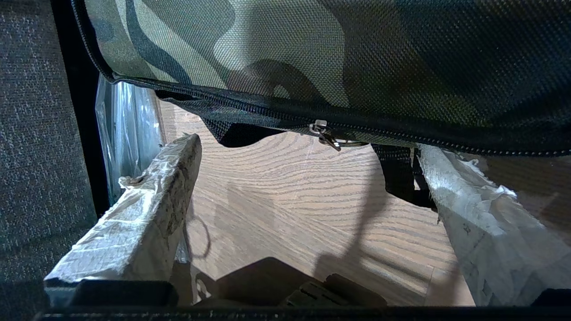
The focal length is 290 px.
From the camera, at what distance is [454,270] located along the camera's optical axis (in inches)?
10.80

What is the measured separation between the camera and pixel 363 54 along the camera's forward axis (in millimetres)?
113

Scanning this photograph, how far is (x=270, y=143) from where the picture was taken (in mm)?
379

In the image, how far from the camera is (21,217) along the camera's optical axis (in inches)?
18.21

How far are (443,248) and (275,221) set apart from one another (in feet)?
0.696

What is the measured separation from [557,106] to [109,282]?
0.132 meters

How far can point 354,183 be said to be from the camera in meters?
0.317

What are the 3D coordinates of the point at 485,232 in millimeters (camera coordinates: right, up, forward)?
(54, -19, 79)

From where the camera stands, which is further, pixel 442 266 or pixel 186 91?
pixel 442 266

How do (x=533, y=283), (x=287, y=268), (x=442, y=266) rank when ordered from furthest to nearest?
(x=287, y=268) → (x=442, y=266) → (x=533, y=283)

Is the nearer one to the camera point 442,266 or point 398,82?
point 398,82

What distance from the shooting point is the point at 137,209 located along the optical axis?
0.082 metres

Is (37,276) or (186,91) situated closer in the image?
(186,91)

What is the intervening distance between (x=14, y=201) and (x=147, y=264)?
54.6 cm

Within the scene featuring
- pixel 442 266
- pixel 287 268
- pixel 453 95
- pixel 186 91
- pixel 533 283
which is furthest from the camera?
pixel 287 268

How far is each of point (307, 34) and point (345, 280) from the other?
1.037ft

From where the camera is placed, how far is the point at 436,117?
4.31 inches

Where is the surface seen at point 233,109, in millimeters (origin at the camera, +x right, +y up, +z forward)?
(-32, 31, 169)

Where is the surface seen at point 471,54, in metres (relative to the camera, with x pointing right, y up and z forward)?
(0.060, 0.035, 0.093)

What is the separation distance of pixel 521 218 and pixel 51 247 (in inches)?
25.88

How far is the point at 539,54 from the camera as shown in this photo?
0.085 meters

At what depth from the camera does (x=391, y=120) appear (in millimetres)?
120
